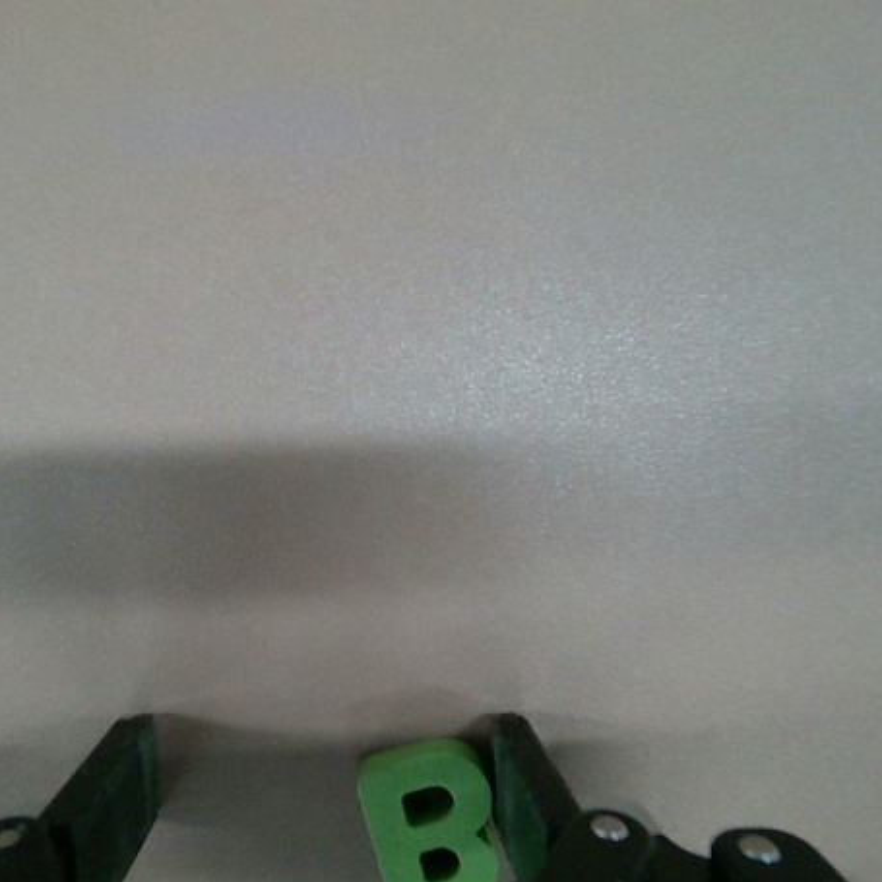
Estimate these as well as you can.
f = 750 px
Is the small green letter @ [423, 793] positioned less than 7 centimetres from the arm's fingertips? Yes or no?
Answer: Yes
